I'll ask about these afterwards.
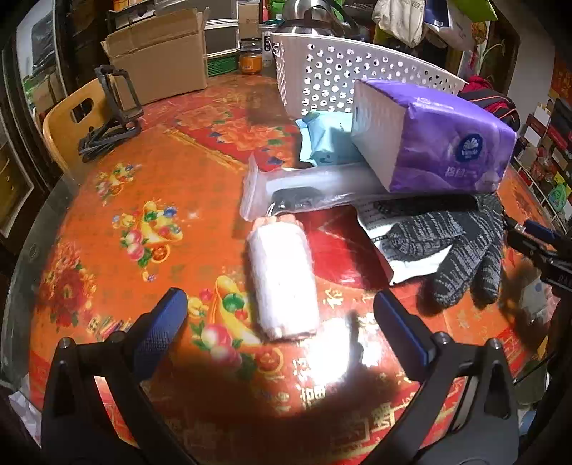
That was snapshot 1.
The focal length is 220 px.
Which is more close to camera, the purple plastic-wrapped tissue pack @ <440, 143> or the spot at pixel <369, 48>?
Looking at the purple plastic-wrapped tissue pack @ <440, 143> and the spot at pixel <369, 48>, what sits nearer the lens is the purple plastic-wrapped tissue pack @ <440, 143>.

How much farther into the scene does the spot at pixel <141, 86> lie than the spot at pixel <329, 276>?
The distance from the camera to the spot at pixel <141, 86> exceeds that to the spot at pixel <329, 276> by 18.5 cm.

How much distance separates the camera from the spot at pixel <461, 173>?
From the lens, the spot at pixel <461, 173> is about 11.0 cm away.

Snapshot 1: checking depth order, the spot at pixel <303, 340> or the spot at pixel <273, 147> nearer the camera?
For the spot at pixel <303, 340> versus the spot at pixel <273, 147>, closer to the camera is the spot at pixel <303, 340>.

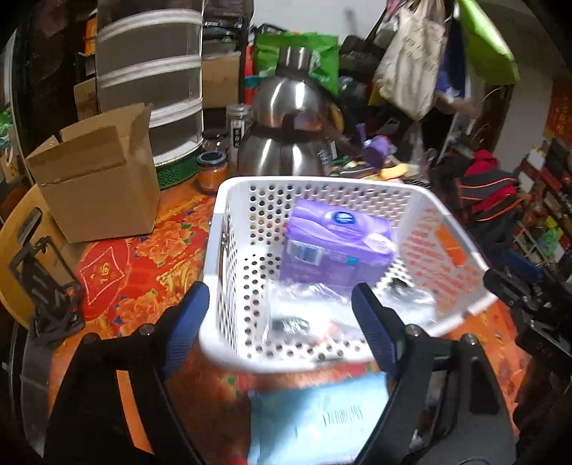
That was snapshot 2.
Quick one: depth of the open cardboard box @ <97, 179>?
From the viewpoint of this photo, the open cardboard box @ <97, 179> is 22.8 cm away.

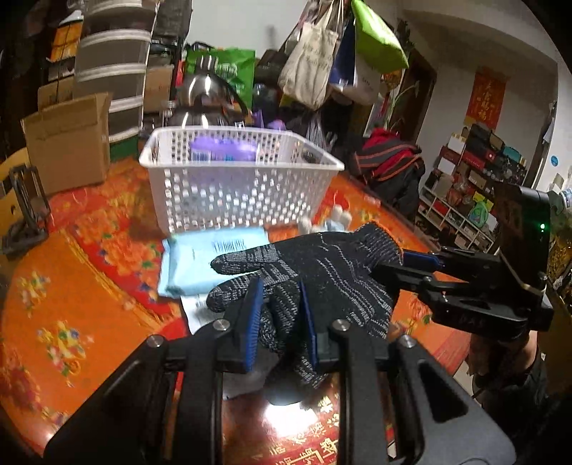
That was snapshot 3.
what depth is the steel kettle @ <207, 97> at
The steel kettle @ <207, 97> lies at roughly 41.0 cm from the camera.

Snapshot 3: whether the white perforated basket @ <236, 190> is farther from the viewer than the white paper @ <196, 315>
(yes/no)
yes

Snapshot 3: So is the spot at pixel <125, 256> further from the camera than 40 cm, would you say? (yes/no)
no

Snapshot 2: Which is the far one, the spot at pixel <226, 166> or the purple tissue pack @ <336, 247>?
Between the spot at pixel <226, 166> and the purple tissue pack @ <336, 247>, the one lying at greater depth is the spot at pixel <226, 166>.

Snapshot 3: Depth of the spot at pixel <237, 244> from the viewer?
The spot at pixel <237, 244> has a depth from the camera of 27.2 cm.

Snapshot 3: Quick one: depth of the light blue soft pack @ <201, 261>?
The light blue soft pack @ <201, 261> has a depth from the camera of 23.7 cm.

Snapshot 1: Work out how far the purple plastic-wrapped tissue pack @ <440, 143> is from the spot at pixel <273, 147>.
The distance separating the purple plastic-wrapped tissue pack @ <440, 143> and the spot at pixel <273, 147> is roughly 17.7 cm.

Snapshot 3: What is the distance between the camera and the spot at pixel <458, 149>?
The image puts the spot at pixel <458, 149> at a depth of 190.8 cm.

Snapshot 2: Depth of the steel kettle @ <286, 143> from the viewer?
The steel kettle @ <286, 143> lies at roughly 30.4 cm from the camera.

